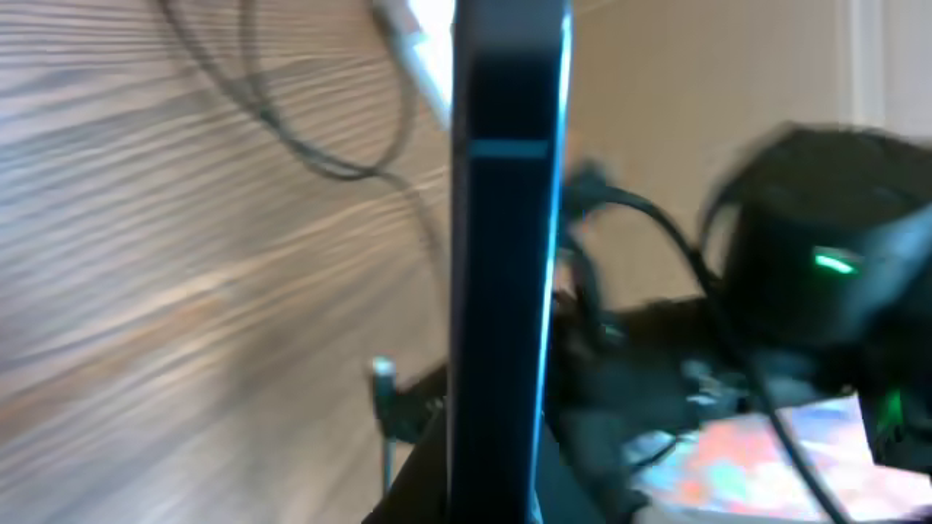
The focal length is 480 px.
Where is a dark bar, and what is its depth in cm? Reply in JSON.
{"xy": [513, 31], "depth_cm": 4.4}
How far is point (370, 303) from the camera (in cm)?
40.4
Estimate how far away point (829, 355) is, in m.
0.194
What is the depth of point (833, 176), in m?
0.164
